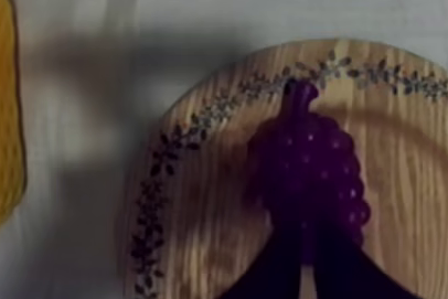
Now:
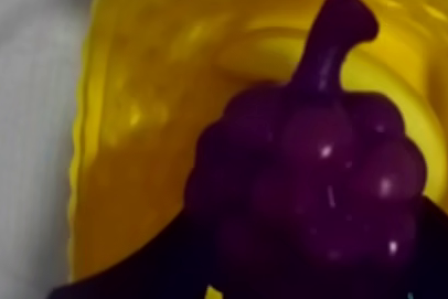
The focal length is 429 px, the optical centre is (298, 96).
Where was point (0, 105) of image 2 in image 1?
out of view
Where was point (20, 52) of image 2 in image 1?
out of view
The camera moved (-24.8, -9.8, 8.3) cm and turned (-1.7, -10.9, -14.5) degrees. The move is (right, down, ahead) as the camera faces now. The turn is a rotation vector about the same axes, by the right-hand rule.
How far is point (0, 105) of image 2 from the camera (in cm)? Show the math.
In image 1: out of view, so can't triangulate
Depth: about 26.8 cm
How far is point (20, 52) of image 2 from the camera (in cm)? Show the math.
In image 1: out of view, so can't triangulate
Depth: about 26.9 cm
